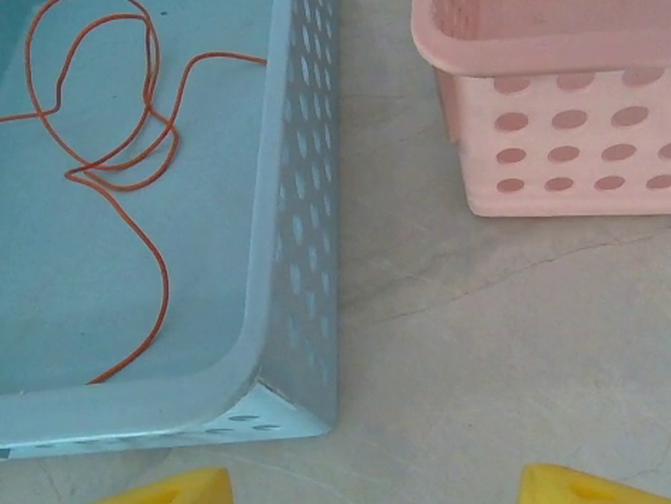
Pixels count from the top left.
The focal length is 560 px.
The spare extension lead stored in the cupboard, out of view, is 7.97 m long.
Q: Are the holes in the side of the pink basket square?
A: No, they are rounded.
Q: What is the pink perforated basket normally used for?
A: It is normally used for storing and organising small items.
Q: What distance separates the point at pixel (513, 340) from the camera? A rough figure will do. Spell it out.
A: One hundred seventy-four millimetres
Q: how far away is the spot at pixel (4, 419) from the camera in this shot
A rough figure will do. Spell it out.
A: One hundred eleven millimetres
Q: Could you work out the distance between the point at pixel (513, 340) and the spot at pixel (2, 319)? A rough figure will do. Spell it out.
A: Two hundred three millimetres
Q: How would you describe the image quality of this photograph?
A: The image is somewhat soft and grainy, with muted, even lighting.
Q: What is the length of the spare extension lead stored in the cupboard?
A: 7.97 m
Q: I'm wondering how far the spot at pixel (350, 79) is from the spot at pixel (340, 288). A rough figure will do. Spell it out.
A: One hundred three millimetres
